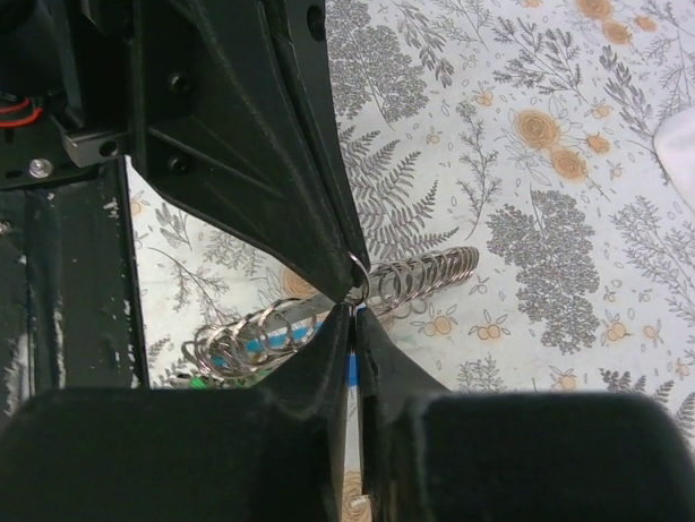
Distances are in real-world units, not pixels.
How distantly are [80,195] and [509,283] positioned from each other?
316mm

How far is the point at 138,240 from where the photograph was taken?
0.31 meters

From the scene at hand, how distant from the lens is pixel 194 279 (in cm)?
30.4

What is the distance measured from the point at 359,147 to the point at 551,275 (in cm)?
17.7

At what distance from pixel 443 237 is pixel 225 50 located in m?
0.25

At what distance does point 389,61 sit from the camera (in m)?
0.39

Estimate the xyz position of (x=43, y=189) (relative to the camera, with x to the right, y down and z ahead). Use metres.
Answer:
(-0.217, -0.051, 0.317)

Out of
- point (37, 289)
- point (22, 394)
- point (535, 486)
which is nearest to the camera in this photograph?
point (535, 486)

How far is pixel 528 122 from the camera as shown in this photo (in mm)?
376

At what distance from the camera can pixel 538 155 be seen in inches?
14.36

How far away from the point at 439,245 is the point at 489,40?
0.22 metres

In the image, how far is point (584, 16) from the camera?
431 millimetres

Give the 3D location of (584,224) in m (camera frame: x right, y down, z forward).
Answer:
(0.187, -0.029, 0.345)

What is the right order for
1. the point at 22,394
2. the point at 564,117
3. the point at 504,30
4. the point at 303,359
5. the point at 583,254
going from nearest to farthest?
the point at 303,359, the point at 22,394, the point at 583,254, the point at 564,117, the point at 504,30

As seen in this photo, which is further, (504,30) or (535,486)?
(504,30)

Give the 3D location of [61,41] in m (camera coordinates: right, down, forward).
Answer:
(-0.080, -0.062, 0.125)

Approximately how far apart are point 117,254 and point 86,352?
6.8 cm

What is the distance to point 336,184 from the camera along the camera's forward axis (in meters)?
0.13

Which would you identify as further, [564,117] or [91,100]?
[564,117]

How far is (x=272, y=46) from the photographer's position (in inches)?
4.92

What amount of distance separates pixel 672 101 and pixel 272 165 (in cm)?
43.8

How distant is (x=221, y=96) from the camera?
12.9 cm
